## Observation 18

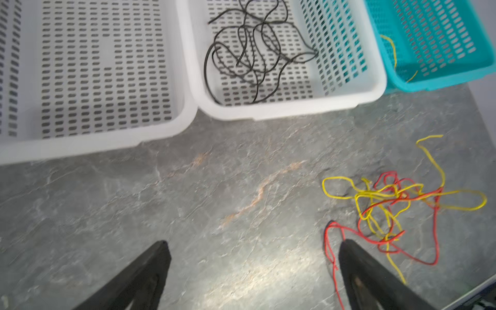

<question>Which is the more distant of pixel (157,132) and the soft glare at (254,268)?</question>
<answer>I think the soft glare at (254,268).</answer>
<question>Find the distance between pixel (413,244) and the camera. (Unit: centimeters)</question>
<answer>I'd say 32.8 centimetres.</answer>
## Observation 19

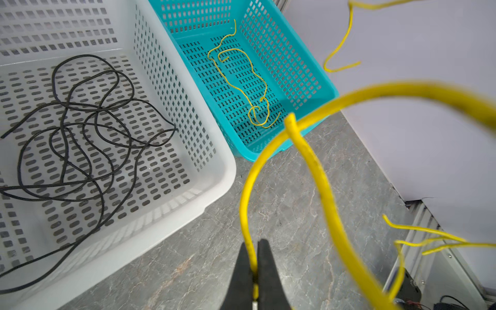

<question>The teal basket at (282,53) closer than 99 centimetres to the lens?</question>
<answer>Yes</answer>
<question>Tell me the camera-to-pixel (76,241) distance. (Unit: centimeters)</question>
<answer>The depth is 21.6 centimetres.</answer>
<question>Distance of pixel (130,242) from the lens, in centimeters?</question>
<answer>Looks like 16.4 centimetres.</answer>
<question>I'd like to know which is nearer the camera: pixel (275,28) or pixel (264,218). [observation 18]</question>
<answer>Pixel (264,218).</answer>
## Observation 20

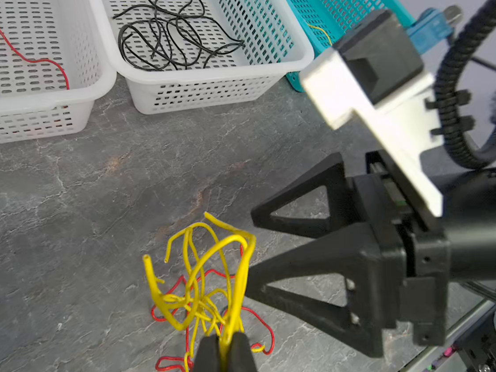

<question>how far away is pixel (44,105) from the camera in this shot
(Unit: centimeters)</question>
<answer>I'd say 24.4 centimetres.</answer>
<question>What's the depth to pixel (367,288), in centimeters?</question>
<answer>Close to 14.4 centimetres.</answer>
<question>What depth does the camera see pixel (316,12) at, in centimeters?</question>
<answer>That's 67.4 centimetres.</answer>
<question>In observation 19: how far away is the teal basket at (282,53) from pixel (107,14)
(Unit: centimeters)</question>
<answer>About 32.4 centimetres, straight-line.</answer>
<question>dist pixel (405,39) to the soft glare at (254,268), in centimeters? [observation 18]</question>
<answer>56.9 centimetres</answer>
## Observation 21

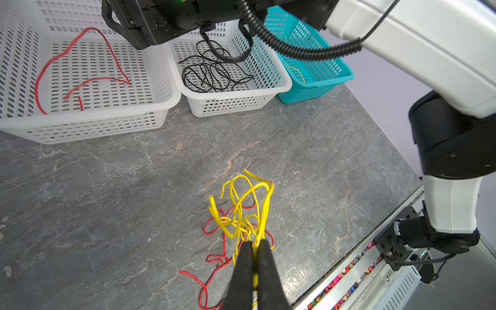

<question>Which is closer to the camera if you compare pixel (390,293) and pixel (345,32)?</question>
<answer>Pixel (345,32) is closer.</answer>
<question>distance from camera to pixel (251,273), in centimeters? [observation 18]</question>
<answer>That's 26.4 centimetres.</answer>
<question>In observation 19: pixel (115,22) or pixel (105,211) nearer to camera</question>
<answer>That would be pixel (105,211).</answer>
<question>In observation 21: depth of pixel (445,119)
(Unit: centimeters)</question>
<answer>That's 20.5 centimetres.</answer>
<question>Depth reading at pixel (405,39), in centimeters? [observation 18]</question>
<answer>The camera is 41.3 centimetres from pixel (405,39).</answer>
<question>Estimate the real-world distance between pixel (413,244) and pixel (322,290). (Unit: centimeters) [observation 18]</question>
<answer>I'd say 20.1 centimetres.</answer>
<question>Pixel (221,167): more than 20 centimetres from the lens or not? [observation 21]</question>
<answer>Yes</answer>
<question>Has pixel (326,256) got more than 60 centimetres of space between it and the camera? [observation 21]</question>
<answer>No</answer>
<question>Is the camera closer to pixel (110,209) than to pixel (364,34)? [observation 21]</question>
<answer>No</answer>
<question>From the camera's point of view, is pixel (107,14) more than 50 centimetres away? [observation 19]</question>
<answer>No</answer>
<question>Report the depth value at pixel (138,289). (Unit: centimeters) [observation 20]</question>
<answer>Looks like 30.7 centimetres.</answer>
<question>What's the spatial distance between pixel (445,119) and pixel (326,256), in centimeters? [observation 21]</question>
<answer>They're about 29.6 centimetres apart.</answer>
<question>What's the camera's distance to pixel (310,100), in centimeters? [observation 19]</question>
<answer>Roughly 39.6 centimetres.</answer>
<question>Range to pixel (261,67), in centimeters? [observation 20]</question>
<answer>Around 35.9 centimetres.</answer>
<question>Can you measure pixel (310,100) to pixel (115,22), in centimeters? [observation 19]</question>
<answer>About 38.5 centimetres.</answer>
